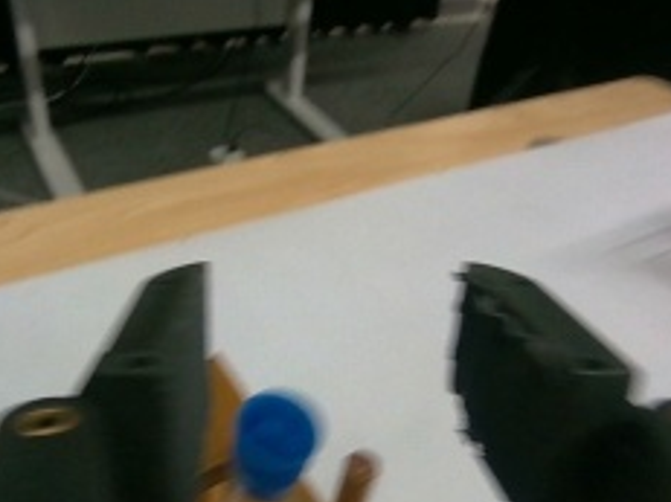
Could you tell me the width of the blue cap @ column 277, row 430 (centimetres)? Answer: Somewhere near 1.5 cm.
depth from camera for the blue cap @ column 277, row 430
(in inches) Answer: It's roughly 4.7 in from the lens.
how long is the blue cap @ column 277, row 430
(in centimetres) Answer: About 2.2 cm.
